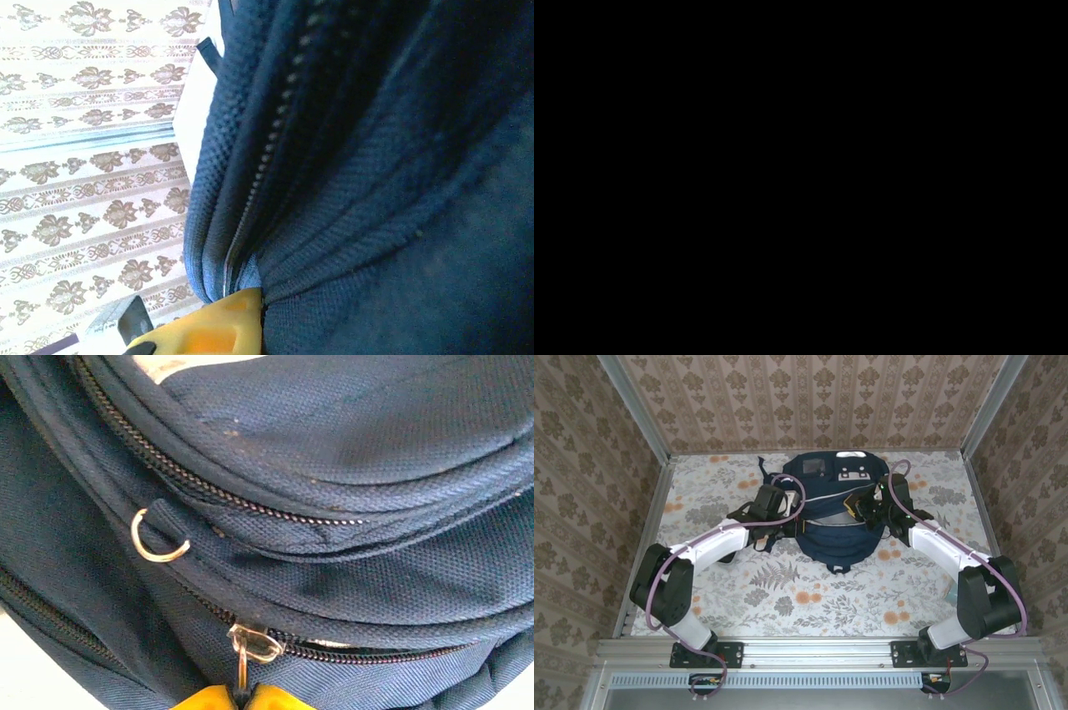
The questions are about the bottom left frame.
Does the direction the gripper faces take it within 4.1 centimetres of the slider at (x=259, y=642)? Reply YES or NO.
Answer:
YES.
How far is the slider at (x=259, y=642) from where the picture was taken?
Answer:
9 centimetres.
